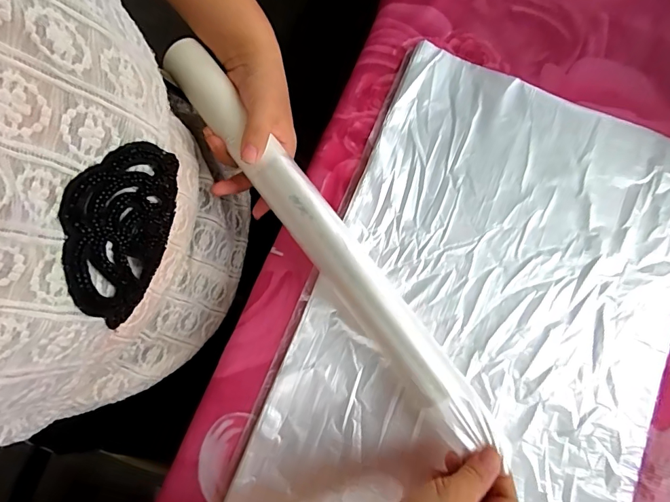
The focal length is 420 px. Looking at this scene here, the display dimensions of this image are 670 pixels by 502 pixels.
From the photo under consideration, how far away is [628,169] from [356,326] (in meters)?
0.282

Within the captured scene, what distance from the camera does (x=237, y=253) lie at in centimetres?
41.9

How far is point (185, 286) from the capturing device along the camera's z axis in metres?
0.360

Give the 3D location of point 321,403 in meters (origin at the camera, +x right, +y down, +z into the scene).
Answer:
(-0.011, 0.125, 0.341)

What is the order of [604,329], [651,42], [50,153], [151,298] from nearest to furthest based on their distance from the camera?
[50,153] → [151,298] → [604,329] → [651,42]

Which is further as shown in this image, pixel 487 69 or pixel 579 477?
pixel 487 69

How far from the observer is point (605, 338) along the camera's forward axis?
350 millimetres

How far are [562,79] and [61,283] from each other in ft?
1.422

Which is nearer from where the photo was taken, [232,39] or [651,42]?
[232,39]

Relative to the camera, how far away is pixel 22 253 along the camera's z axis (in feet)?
0.605

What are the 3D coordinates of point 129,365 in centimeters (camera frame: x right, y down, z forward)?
(-17.6, 9.8, 35.4)

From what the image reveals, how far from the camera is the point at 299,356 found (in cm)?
34.6

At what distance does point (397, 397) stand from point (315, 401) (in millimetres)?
68

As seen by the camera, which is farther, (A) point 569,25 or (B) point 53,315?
(A) point 569,25

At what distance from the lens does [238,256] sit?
0.419m

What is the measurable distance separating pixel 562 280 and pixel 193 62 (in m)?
0.364

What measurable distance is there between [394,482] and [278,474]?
0.092 m

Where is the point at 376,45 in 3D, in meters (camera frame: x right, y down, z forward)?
(0.041, -0.205, 0.415)

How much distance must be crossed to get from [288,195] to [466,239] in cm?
16.0

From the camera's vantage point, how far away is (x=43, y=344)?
0.199 metres

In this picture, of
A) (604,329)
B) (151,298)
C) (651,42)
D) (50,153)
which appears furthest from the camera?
(651,42)

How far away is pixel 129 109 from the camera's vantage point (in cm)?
21.6

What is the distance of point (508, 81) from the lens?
39.0 centimetres
